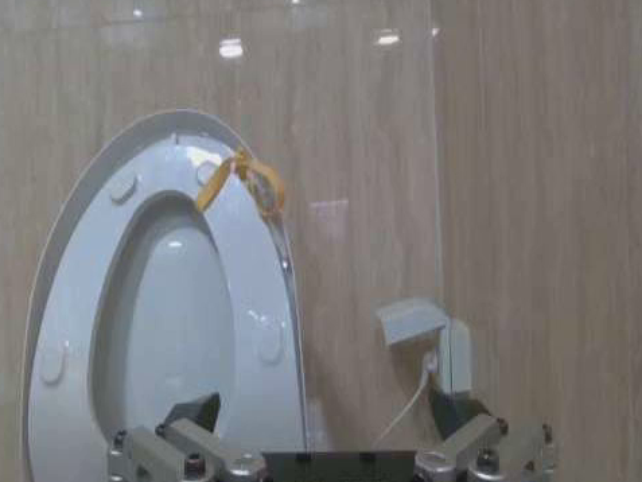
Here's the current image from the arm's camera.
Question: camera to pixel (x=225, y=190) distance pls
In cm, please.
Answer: 62.0 centimetres

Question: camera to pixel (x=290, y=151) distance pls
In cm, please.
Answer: 92.5 centimetres

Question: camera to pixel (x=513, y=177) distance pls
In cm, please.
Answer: 60.0 centimetres

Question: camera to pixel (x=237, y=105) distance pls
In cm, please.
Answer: 92.1 centimetres

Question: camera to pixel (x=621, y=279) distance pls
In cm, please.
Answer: 40.2 centimetres

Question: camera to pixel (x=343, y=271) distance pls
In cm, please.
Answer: 92.9 centimetres

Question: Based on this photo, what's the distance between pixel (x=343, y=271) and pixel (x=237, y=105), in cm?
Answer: 34.3 centimetres

